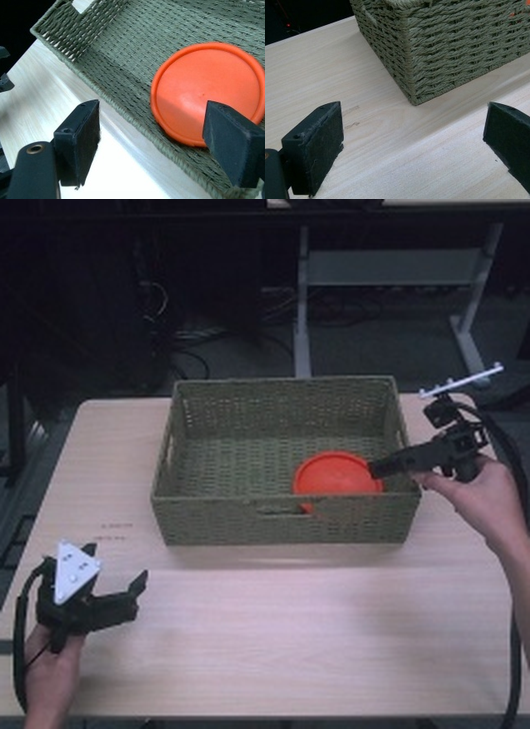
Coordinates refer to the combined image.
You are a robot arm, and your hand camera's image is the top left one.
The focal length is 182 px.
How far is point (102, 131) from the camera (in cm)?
31.7
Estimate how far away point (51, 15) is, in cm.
32.6
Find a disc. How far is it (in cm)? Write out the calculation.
Pixel: (210, 92)
Endpoints: (153, 115), (262, 68)
Size in the image = √((262 − 153)² + (115 − 68)²) = 119 px
Real size ≈ 15.1 cm
Depth = focal length × real size ÷ size in the image = 182 × 15.1 ÷ 119 = 23.1 cm
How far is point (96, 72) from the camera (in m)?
0.374
